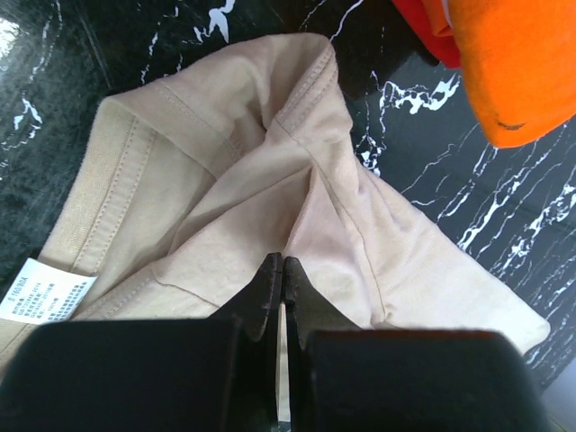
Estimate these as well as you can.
The camera is separated from point (314, 275) by 0.173 meters.
Between point (274, 31) and point (350, 74), the one that lies farther from the camera is point (350, 74).
The photo places point (207, 181) at a depth of 0.171 meters.
The camera sees point (471, 49) at a depth of 0.128 meters.
